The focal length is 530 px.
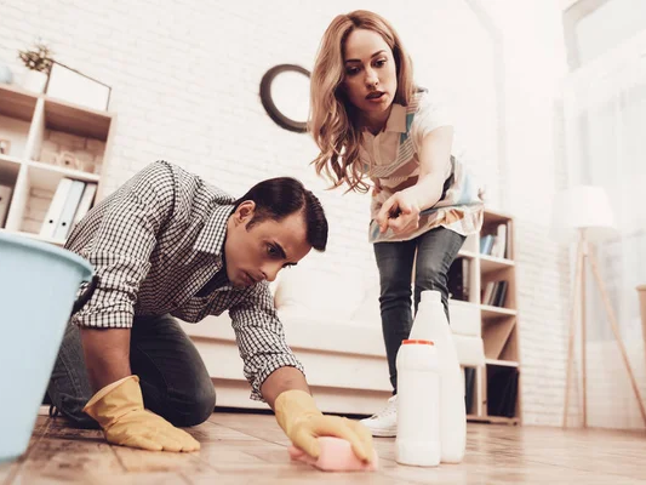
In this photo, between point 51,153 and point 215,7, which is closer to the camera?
point 51,153

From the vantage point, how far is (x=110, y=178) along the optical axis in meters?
2.83

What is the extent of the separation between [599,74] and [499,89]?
74 centimetres

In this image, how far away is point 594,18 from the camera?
409 cm

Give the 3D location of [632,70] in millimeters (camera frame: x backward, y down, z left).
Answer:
(-3537, -1157, -2086)

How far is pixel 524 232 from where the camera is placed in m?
3.97

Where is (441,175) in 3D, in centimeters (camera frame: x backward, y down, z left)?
(-123, -16, -28)

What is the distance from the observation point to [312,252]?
318 centimetres

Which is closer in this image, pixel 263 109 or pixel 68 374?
pixel 68 374

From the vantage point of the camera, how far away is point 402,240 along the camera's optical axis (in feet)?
4.97

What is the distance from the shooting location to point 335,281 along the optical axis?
2.95 meters

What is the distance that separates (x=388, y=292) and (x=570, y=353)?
2302 mm

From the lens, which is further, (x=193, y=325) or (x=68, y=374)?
(x=193, y=325)

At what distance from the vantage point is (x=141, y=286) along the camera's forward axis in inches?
48.4

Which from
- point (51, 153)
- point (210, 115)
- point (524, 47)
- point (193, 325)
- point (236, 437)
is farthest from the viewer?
point (524, 47)

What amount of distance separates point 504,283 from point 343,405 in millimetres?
1640

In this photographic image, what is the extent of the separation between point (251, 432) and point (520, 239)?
3098mm

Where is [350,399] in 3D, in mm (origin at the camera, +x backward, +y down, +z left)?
(-2495, 745, -132)

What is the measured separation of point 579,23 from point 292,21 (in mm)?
2395

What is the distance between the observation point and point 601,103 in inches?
148

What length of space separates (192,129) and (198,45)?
21.8 inches

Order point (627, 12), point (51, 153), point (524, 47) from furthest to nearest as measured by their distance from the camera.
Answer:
point (524, 47) → point (627, 12) → point (51, 153)

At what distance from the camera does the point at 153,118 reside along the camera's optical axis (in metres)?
3.00
